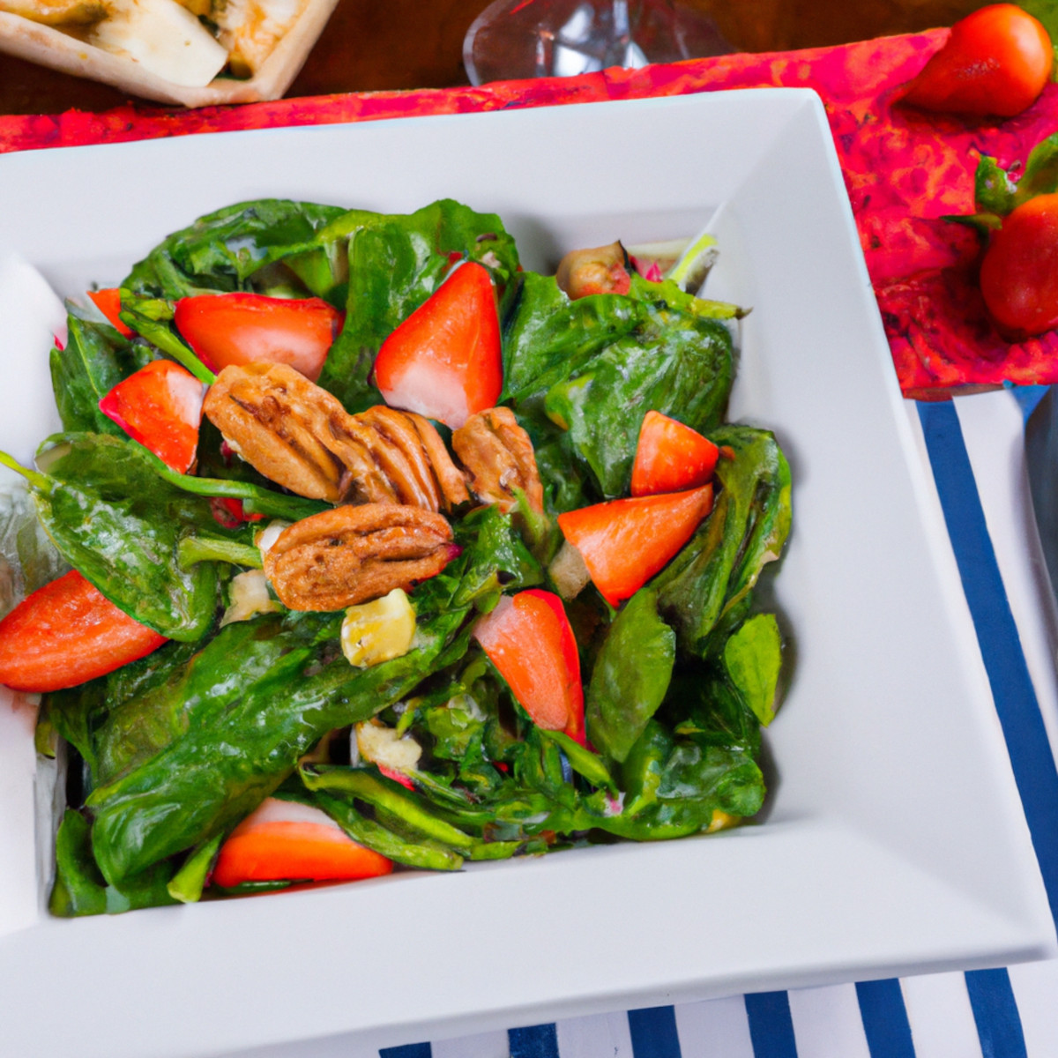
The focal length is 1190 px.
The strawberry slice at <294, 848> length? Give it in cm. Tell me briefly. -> The longest measurement of the strawberry slice at <294, 848> is around 3.4 cm.
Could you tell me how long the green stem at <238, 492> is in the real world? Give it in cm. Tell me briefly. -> The longest measurement of the green stem at <238, 492> is around 6.2 cm.
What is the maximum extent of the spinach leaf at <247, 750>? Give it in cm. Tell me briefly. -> The estimate for the length of the spinach leaf at <247, 750> is 8.4 cm.
